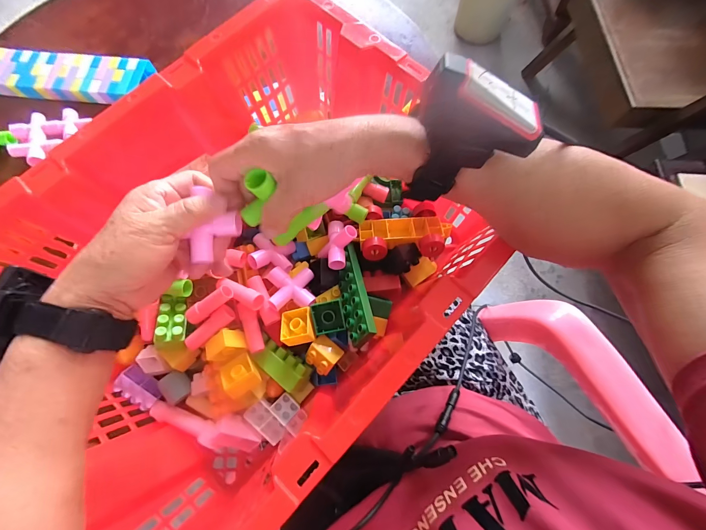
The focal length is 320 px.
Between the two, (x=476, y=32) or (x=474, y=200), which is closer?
(x=474, y=200)

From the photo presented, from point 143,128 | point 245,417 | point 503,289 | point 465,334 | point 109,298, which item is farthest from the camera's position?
point 503,289

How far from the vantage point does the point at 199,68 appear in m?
0.31

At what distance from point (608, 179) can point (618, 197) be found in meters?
0.01

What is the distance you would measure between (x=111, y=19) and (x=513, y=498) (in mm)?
828

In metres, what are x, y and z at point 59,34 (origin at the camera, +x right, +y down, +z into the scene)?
(-0.484, -0.380, 0.523)

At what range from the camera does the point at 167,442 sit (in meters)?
0.34

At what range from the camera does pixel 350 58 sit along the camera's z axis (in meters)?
0.32

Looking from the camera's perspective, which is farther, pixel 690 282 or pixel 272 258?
pixel 272 258

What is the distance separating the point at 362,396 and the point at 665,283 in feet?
0.66

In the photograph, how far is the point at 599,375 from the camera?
13.11 inches

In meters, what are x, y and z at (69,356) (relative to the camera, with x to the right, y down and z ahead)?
(-0.177, 0.057, 0.198)

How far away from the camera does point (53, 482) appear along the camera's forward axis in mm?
181

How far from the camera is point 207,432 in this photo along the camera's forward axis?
1.088 ft

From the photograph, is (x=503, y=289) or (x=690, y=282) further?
(x=503, y=289)

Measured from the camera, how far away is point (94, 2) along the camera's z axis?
54.6 centimetres

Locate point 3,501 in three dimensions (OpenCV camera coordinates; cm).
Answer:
(-18.2, 12.3, 16.5)

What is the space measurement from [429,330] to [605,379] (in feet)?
0.77

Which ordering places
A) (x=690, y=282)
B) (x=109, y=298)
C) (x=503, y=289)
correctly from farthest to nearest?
(x=503, y=289) > (x=109, y=298) > (x=690, y=282)

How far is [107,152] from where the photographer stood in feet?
0.97

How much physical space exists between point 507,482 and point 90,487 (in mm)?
320

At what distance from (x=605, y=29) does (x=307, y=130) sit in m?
1.02

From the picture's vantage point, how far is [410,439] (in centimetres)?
35.5
